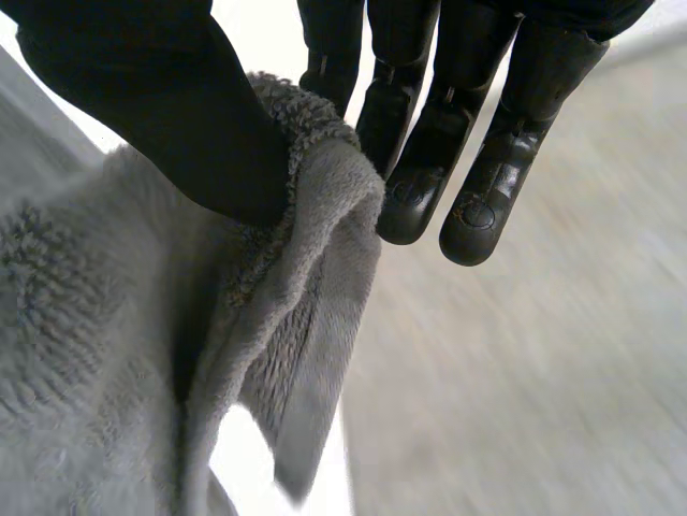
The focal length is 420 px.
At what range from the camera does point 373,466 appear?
1.900ft

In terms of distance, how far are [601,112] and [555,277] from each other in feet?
1.112

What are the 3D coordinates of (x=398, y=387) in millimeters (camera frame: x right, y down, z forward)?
(87, 195, 621)

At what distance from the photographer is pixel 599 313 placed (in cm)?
57.6

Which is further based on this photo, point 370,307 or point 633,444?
point 370,307

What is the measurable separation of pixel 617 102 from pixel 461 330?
50.0 centimetres

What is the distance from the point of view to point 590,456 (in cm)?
50.0

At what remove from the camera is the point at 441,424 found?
0.577 metres

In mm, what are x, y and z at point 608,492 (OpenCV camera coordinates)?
(306, 272, 477)

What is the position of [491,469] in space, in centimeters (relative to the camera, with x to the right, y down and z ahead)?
(19.1, 27.1, 53.0)

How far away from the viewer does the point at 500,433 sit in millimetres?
545

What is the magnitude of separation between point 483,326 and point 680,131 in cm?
45.1

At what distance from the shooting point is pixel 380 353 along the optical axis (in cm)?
65.8

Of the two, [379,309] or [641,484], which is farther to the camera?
[379,309]

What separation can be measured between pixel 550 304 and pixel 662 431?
19.3 centimetres

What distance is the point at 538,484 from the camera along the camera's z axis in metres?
0.504

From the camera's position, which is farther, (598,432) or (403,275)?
(403,275)

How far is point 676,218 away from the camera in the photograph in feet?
1.979

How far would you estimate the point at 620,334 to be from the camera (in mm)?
554

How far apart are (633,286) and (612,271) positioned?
33mm

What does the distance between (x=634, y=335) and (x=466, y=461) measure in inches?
10.81
